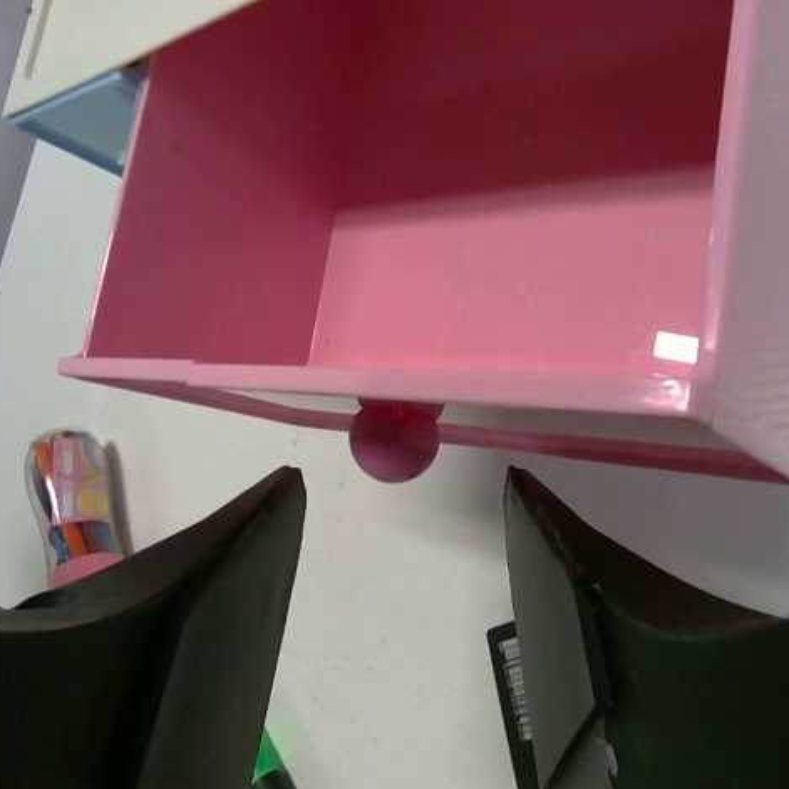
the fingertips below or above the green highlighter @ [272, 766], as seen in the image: above
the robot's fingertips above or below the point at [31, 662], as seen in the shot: above
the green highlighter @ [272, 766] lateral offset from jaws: 6.5 centimetres left
